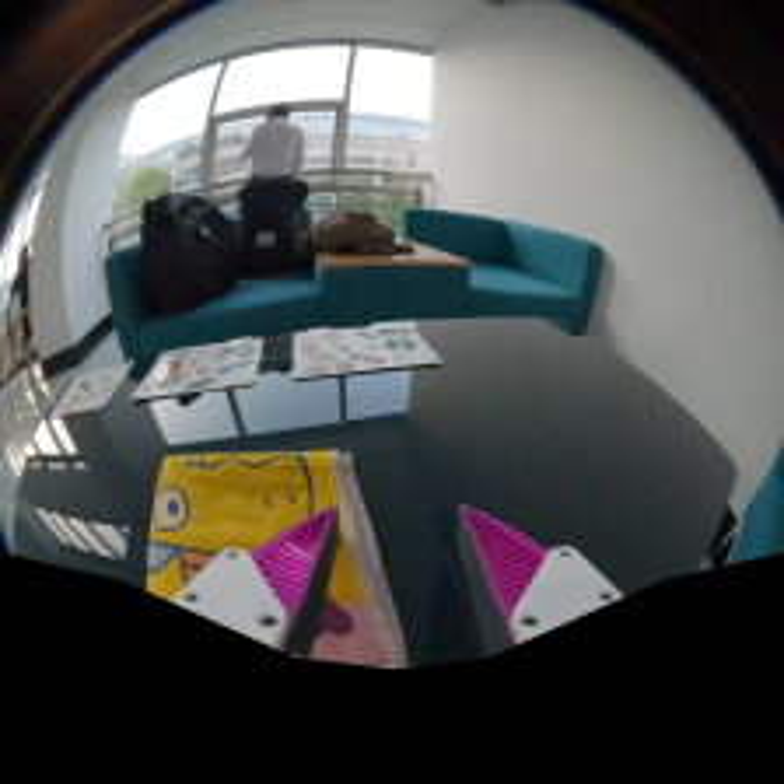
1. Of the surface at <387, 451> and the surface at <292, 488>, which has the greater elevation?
surface at <292, 488>
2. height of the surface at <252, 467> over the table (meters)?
0.037
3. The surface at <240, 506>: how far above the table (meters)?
0.030
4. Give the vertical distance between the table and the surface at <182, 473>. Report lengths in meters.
0.036
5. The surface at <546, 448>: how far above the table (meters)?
0.000
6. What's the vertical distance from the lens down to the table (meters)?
0.210
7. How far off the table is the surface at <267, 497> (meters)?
0.029
